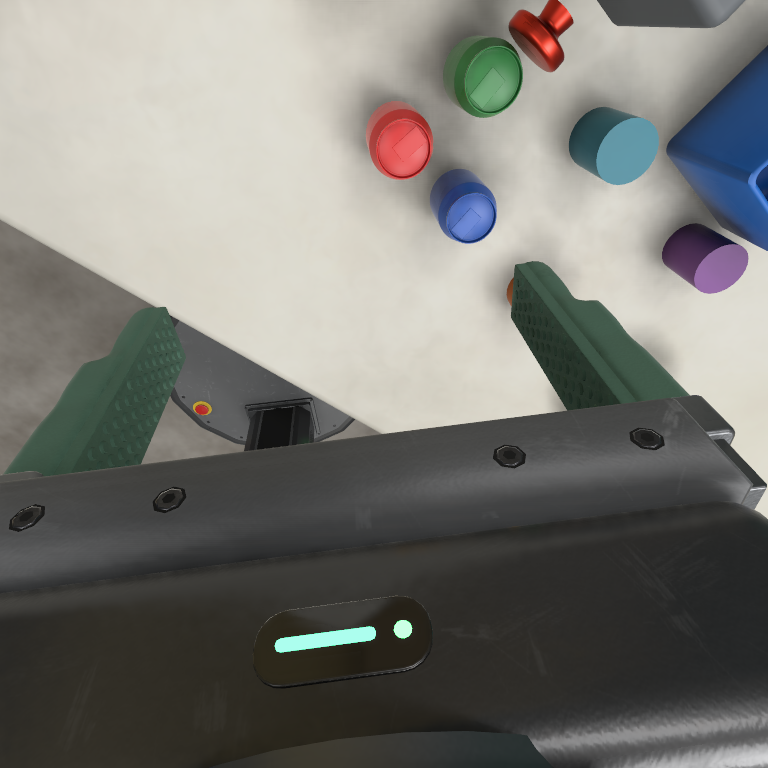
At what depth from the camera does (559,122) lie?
0.446 meters

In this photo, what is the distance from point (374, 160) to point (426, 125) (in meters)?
0.048

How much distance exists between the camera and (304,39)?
0.393 meters

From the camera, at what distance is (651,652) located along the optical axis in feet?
0.160

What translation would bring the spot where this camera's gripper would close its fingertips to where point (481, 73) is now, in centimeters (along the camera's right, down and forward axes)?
(8.4, -20.2, 19.4)

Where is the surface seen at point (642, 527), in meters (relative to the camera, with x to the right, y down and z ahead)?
(0.032, 0.018, 0.060)

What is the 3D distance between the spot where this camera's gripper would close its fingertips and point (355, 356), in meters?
0.417

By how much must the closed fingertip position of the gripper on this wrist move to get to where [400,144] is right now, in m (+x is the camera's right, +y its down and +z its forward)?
(0.025, -0.161, 0.217)

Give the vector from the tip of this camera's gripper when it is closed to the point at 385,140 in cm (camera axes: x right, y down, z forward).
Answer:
(1.4, -16.4, 21.5)

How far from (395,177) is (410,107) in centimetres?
5.9

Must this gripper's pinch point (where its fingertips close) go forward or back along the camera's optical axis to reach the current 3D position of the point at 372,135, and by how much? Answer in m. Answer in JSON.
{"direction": "forward", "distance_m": 0.221}

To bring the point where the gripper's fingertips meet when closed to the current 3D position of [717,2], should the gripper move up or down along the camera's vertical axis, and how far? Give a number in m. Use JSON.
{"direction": "up", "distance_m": 0.173}

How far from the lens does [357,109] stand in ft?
1.397

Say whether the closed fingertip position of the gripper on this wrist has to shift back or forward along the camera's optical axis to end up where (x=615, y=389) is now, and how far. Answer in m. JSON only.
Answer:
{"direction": "back", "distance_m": 0.059}

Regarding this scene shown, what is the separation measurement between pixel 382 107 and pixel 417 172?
0.220 ft

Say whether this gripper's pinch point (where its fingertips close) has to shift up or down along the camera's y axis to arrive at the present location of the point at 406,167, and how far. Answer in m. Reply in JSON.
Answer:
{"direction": "up", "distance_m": 0.149}

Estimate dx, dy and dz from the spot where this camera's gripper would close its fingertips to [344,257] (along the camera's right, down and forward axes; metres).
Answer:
(-0.028, -0.107, 0.343)

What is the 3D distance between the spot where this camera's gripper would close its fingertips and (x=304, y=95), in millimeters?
342

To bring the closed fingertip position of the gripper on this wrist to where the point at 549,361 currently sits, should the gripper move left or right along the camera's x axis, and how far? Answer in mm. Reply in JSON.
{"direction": "right", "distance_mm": 58}

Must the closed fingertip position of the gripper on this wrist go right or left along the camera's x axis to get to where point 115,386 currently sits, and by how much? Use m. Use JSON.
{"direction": "left", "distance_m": 0.053}
